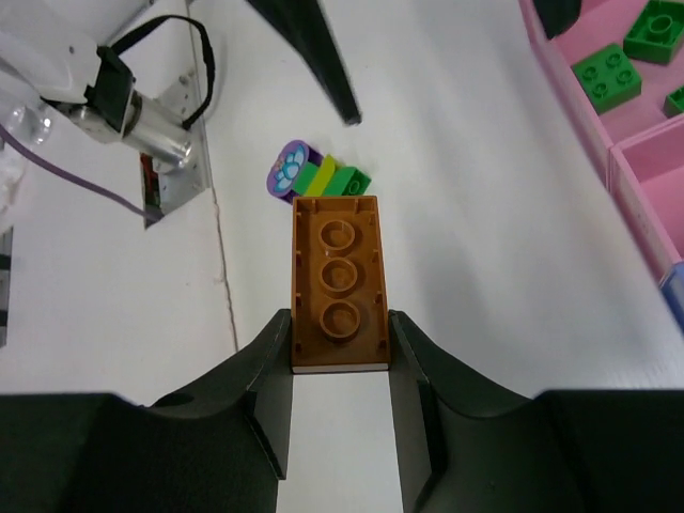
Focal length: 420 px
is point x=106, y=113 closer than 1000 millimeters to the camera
Yes.

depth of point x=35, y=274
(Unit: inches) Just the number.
28.0

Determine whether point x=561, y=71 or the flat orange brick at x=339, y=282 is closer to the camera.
flat orange brick at x=339, y=282

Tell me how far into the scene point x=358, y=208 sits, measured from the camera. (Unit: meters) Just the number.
0.159

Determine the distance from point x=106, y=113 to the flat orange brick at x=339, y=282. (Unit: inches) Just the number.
17.0

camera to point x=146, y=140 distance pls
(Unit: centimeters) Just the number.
51.9

